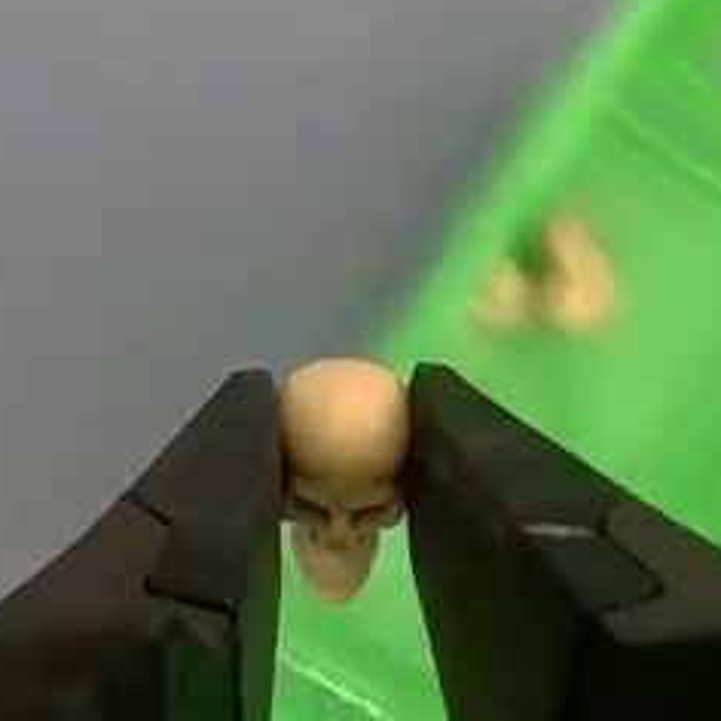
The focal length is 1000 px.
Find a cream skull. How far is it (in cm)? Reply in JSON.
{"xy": [346, 410], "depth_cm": 9.6}
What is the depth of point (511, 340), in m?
0.20
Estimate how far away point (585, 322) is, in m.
0.19
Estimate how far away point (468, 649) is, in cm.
8.5
